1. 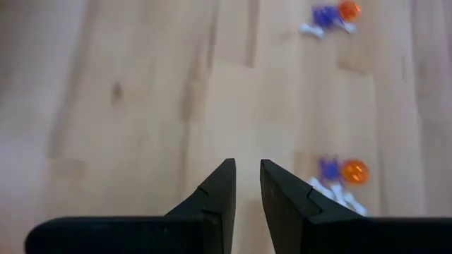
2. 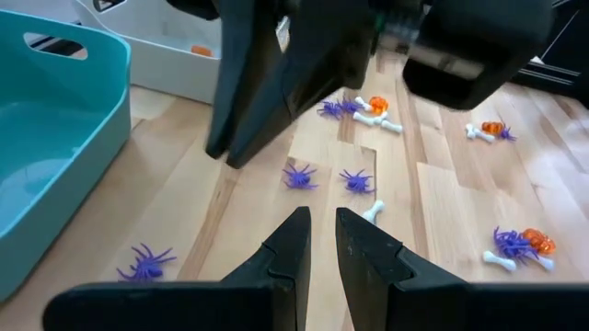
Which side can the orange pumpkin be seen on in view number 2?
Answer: Right
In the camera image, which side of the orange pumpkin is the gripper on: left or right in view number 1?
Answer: Left
